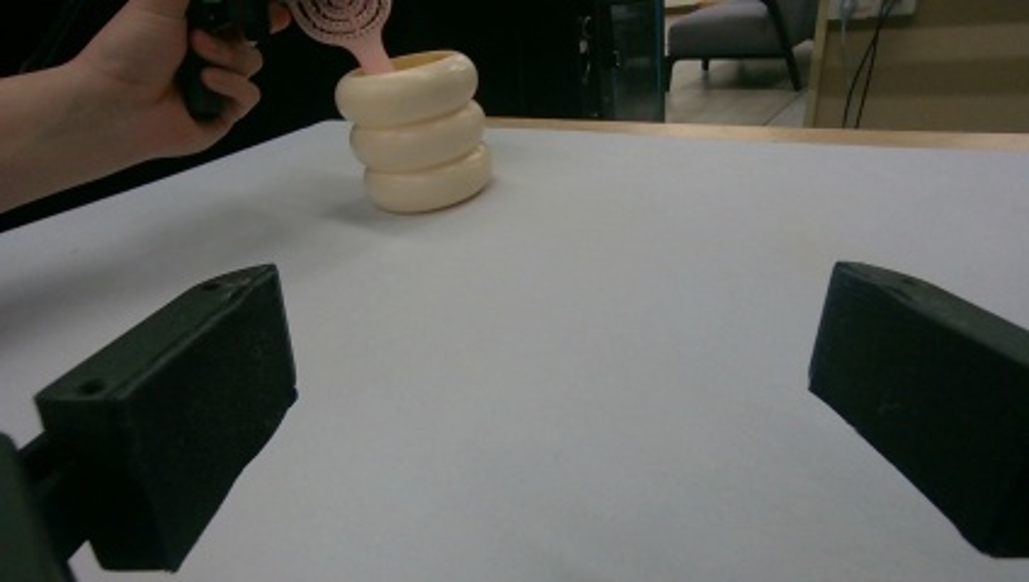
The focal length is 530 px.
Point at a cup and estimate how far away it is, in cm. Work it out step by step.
Location: (418, 134)
Edge pixels: (355, 153), (484, 112)
Size in pixels = sqrt((484 - 355)^2 + (153 - 112)^2) = 135 px
Real size ≈ 9.9 cm
Depth = focal length * real size / size in pixels = 530 * 9.9 / 135 = 38.9 cm
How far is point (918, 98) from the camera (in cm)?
124.4
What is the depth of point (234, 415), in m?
0.074
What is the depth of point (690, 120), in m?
2.854
